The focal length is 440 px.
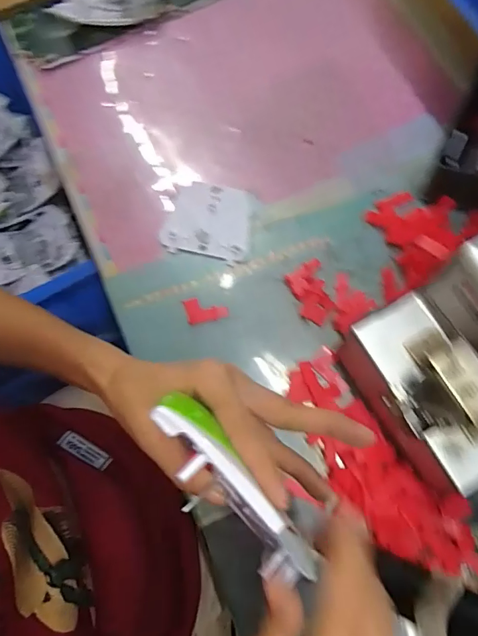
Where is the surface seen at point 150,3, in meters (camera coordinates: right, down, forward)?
(-0.096, -0.342, 0.482)

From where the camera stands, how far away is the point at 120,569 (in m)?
0.42

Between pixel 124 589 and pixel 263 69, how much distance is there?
1.769ft

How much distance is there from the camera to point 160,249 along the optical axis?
411 mm

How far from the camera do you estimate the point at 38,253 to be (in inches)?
26.24

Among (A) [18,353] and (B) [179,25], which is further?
(B) [179,25]

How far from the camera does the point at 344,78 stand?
0.45 metres

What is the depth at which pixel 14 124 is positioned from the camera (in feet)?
2.19

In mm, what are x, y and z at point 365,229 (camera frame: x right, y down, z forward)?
(117, -81, 406)

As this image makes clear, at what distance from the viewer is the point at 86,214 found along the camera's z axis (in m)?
0.43

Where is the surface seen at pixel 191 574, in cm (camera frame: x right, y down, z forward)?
(-4.9, 26.6, 44.9)

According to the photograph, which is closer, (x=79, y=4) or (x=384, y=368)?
(x=384, y=368)

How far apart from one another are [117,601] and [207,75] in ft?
1.74

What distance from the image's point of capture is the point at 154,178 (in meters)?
0.44

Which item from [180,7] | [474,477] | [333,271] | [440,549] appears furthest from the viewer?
[180,7]

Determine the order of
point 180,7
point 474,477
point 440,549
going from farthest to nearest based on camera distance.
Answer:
point 180,7, point 440,549, point 474,477

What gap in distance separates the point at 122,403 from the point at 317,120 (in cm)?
34.8

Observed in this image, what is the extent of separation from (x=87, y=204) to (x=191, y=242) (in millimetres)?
116

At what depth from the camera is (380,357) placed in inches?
11.78

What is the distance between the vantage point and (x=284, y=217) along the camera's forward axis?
0.42 meters

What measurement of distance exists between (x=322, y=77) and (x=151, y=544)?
50.6 centimetres

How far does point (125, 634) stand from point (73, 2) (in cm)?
63.9

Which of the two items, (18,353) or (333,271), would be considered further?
(333,271)
